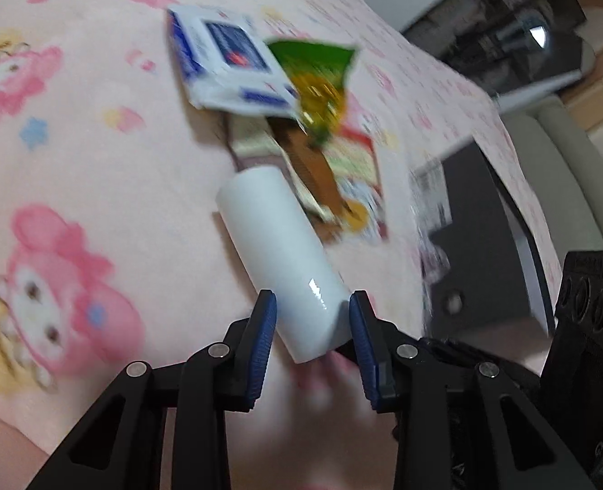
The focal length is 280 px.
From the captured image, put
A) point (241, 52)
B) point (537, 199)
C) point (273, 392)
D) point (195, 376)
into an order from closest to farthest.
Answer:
point (195, 376), point (273, 392), point (241, 52), point (537, 199)

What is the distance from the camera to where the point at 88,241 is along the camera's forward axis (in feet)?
0.336

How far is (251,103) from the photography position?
17.1cm

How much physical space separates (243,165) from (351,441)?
0.203 metres

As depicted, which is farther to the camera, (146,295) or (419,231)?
(419,231)

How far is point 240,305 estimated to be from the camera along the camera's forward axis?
0.479 feet

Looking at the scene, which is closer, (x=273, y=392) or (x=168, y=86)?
(x=273, y=392)

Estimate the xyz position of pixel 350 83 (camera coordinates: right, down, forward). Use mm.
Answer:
(66, -221, 332)

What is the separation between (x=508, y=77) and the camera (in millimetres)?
1485

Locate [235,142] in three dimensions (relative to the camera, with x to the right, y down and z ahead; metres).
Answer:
(-0.048, -0.073, 0.186)

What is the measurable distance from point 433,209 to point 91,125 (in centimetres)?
34.1

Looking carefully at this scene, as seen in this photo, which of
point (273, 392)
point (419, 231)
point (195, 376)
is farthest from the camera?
point (419, 231)

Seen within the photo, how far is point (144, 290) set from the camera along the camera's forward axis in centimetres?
11.5

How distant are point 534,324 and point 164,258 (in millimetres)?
299

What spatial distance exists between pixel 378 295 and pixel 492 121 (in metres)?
1.257

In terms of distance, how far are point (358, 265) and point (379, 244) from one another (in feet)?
0.118

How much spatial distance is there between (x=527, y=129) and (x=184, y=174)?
1563 millimetres

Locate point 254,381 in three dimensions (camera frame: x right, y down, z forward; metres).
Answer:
(-0.014, 0.041, 0.076)

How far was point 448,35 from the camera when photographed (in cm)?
133.0

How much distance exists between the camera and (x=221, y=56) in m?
0.167

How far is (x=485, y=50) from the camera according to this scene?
1.322 meters

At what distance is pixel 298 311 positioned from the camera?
0.426 feet

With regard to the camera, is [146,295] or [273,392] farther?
[273,392]
